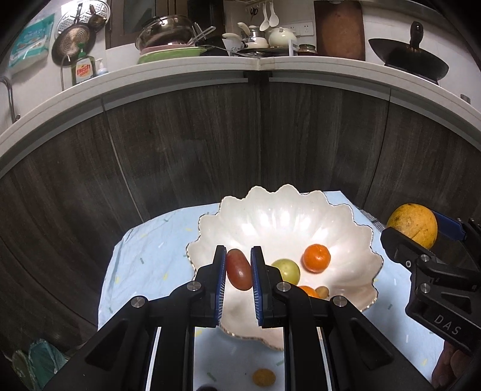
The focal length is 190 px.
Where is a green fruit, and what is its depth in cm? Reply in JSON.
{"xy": [287, 271], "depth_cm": 23.0}
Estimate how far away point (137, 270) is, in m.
0.28
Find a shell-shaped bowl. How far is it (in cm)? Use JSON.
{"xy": [346, 238], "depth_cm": 28.2}
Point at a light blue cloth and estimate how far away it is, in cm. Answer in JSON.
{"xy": [144, 256], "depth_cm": 31.2}
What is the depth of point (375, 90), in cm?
26.4
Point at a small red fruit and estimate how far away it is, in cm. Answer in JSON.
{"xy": [239, 273], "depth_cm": 12.1}
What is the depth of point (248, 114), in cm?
52.7
